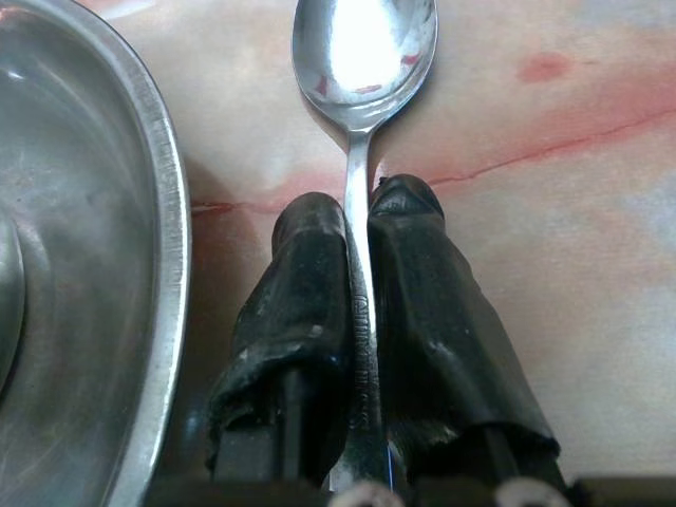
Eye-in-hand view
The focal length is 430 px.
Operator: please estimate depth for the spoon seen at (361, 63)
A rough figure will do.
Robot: Approx. 11cm.
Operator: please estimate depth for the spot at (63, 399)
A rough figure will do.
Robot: Approx. 9cm.
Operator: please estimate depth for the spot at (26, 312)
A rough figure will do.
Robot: Approx. 10cm.
